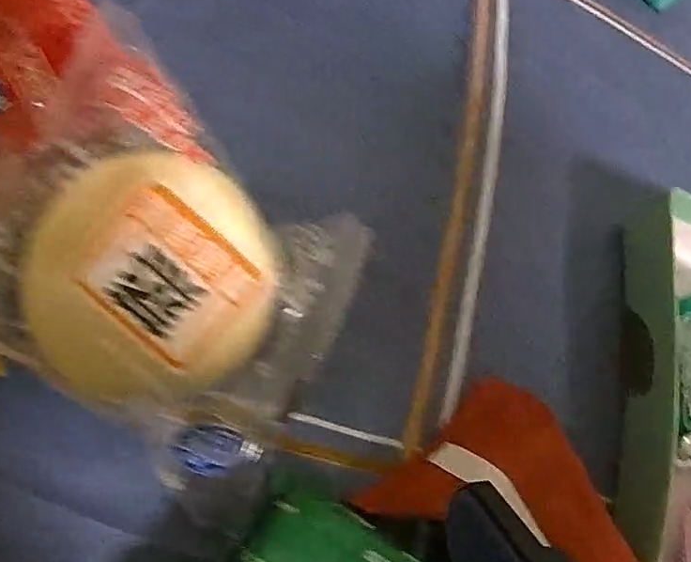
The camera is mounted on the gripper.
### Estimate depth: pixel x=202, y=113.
About 6.7 in from the camera.

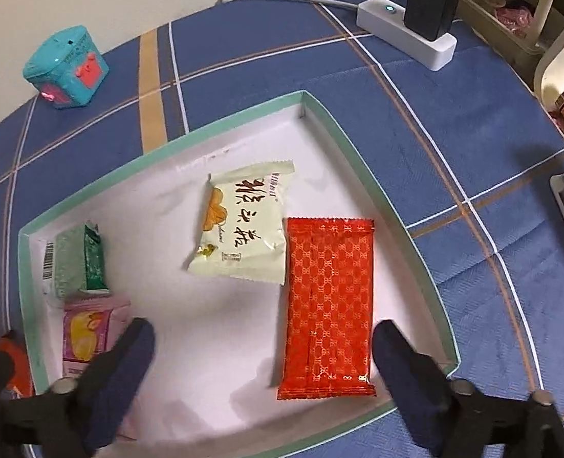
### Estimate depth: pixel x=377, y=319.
About 7.7 in from the camera.

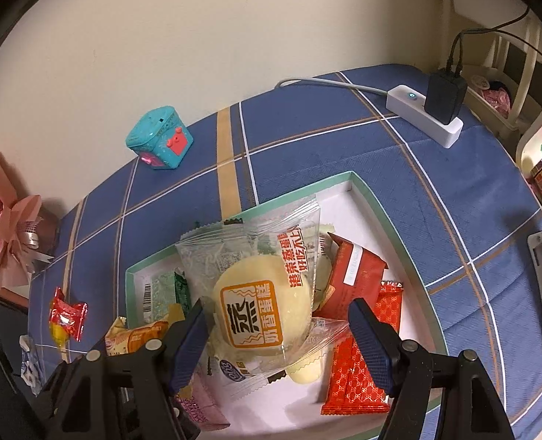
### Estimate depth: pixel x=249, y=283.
About 3.7 in from the camera.

